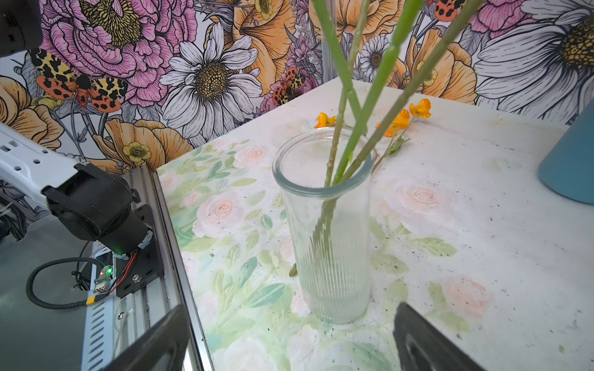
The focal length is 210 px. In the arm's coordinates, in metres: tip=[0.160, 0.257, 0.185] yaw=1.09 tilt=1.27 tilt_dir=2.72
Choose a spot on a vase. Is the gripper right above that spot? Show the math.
Vase: pixel (326, 211)
Where the gripper would land: below the image
Error right in the image: about 0.025 m
Error up in the image: about 0.057 m
Image right, in the arm's axes = (cos(yaw), sin(yaw)) = (cos(1.09), sin(1.09)) = (0.462, 0.887)
Image up, in the arm's axes = (-sin(yaw), cos(yaw)) = (-0.887, 0.462)
Move = error right * image right + error up * image up = 0.025 * (0.462, 0.887) + 0.057 * (-0.887, 0.462) = (-0.039, 0.049) m
Goal = tip + move = (0.160, 0.257) + (-0.039, 0.049) = (0.121, 0.306) m
Distance to move = sqrt((-0.039)^2 + 0.049^2) = 0.063 m
Lined up (within 0.02 m)? 0.063 >= 0.02, so no
